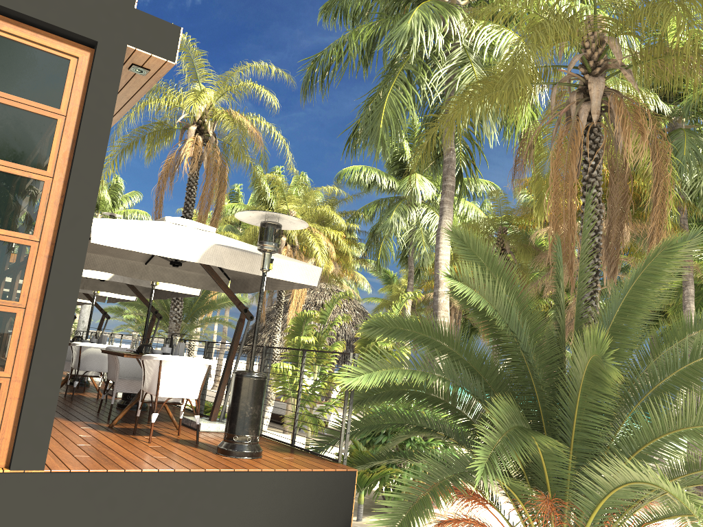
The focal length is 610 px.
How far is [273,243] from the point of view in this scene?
5614 mm

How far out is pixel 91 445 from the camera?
16.4 ft

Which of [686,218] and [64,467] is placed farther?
[686,218]

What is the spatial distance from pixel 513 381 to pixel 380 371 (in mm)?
1834

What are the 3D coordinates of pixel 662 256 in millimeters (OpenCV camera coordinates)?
(2653, 44, 5198)

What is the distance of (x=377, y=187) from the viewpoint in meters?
32.6

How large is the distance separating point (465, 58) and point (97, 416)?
12.8m

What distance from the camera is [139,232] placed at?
5469 mm

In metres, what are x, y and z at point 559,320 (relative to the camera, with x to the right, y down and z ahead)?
(2.34, 0.78, 6.86)

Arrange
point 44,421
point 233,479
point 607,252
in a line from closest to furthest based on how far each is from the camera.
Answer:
point 44,421 < point 233,479 < point 607,252

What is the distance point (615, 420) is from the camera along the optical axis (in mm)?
6028

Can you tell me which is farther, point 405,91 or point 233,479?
point 405,91

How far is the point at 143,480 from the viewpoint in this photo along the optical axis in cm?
426

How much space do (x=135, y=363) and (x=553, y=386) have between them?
4866 millimetres

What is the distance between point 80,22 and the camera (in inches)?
168

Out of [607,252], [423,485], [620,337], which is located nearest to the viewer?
[423,485]

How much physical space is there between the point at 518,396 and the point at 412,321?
1423 millimetres

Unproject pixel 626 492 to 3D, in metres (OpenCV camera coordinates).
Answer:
(2.40, 2.10, 5.32)

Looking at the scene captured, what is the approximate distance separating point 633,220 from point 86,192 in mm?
17098

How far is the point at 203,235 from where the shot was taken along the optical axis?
6310 mm

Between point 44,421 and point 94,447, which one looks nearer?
point 44,421

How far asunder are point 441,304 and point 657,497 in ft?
25.0

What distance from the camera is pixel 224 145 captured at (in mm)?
21891
